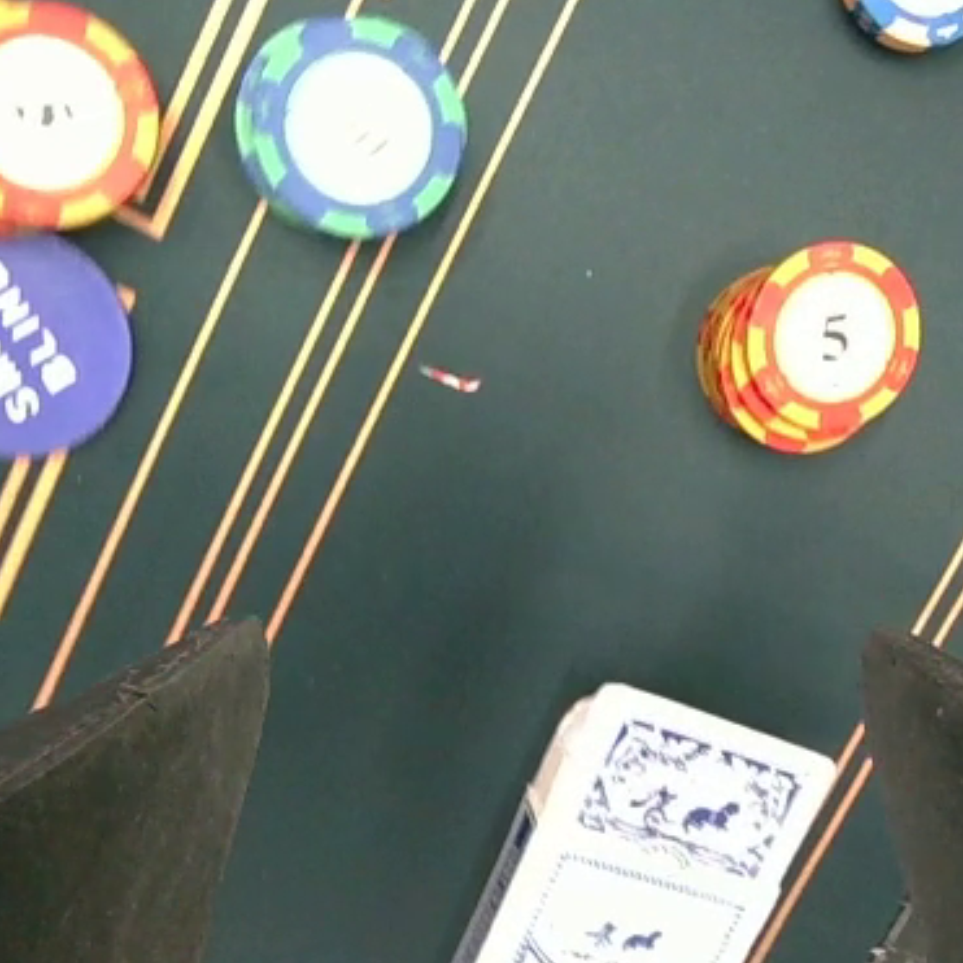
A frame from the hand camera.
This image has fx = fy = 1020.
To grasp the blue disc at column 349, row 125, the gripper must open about 4.5 centimeters.
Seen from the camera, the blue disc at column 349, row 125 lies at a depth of 19.3 centimeters.
